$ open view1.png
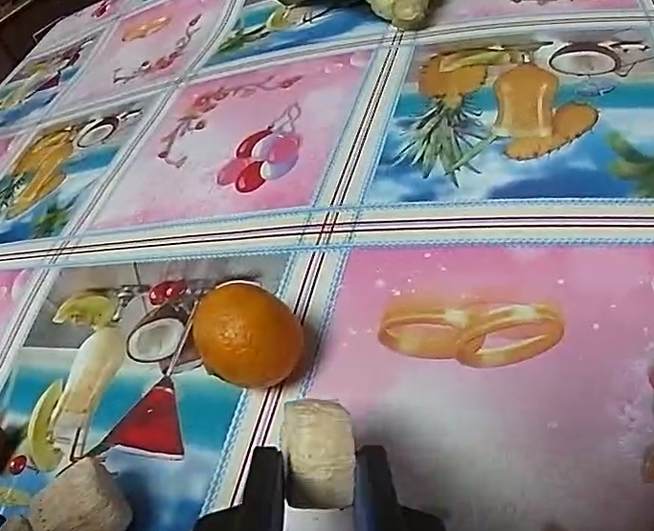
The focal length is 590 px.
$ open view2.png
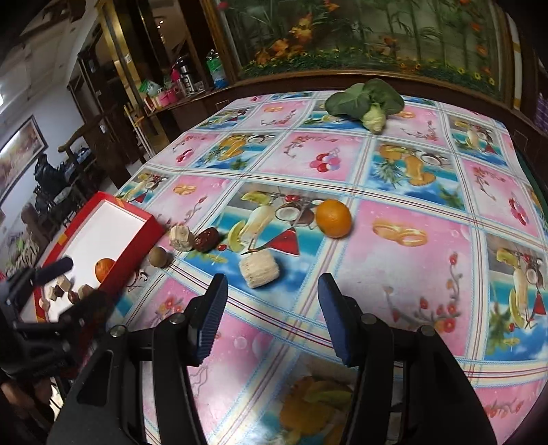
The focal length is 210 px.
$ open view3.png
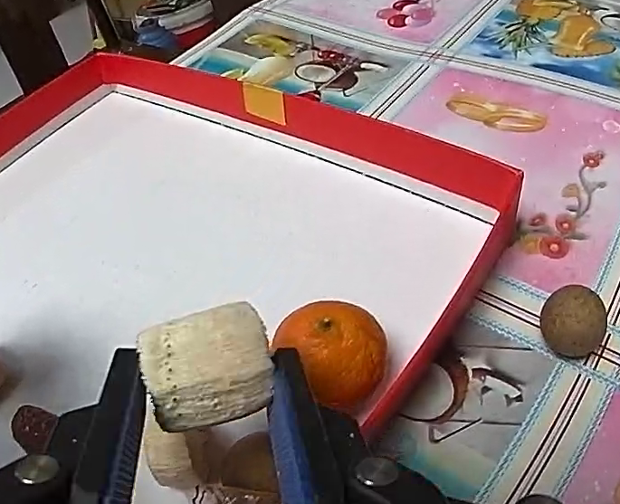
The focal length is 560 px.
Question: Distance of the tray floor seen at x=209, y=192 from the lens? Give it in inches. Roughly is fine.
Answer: About 9 inches

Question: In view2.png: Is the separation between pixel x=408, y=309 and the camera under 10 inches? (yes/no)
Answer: Yes

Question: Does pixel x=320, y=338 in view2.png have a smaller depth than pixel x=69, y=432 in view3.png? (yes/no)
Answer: No

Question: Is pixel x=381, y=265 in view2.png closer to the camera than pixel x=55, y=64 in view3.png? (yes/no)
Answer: Yes

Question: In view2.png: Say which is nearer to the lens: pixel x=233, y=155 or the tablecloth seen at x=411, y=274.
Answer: The tablecloth seen at x=411, y=274

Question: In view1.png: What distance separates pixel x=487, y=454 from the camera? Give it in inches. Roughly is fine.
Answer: About 5 inches

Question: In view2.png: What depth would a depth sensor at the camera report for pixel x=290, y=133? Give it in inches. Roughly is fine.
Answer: About 13 inches

